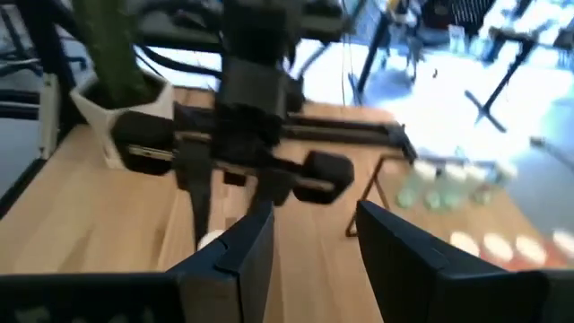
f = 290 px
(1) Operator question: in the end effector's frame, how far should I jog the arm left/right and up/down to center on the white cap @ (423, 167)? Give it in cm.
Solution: Move the gripper 13.9 cm to the right and 6.6 cm down.
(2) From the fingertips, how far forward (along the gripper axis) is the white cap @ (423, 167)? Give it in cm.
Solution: 21.3 cm ahead.
